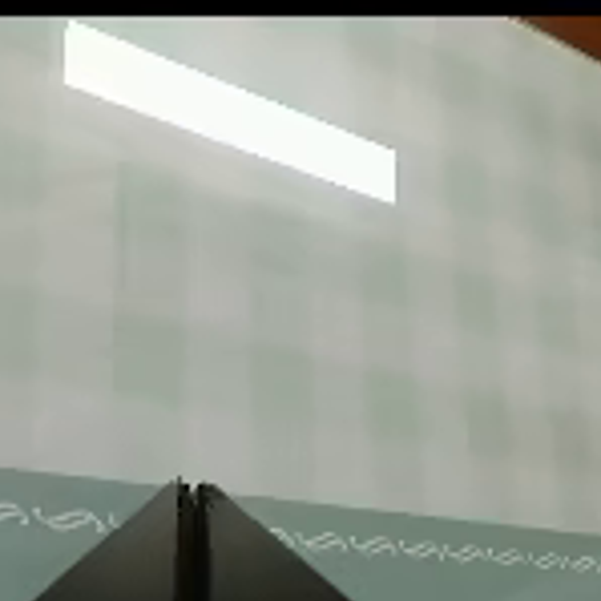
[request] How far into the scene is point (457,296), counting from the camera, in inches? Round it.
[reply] 24 inches.
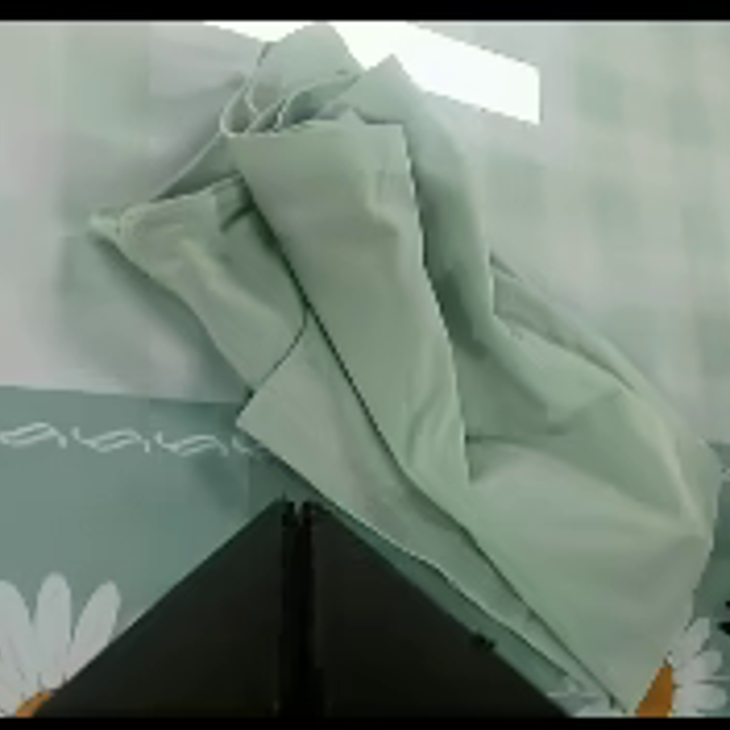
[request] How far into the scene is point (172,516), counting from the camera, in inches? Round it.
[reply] 16 inches.
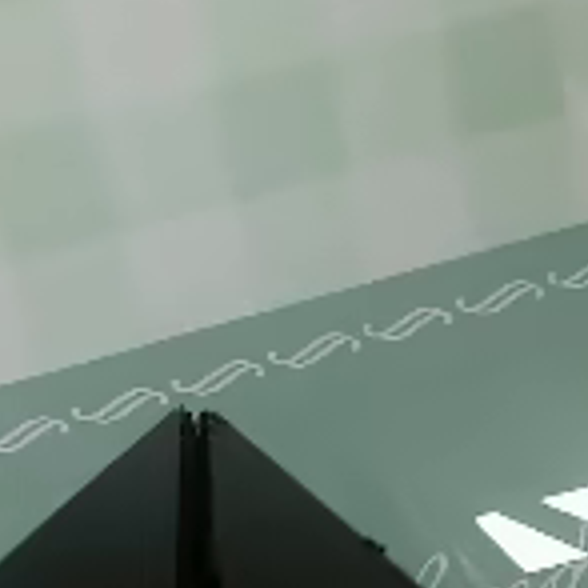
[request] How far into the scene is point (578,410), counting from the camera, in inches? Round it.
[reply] 15 inches.
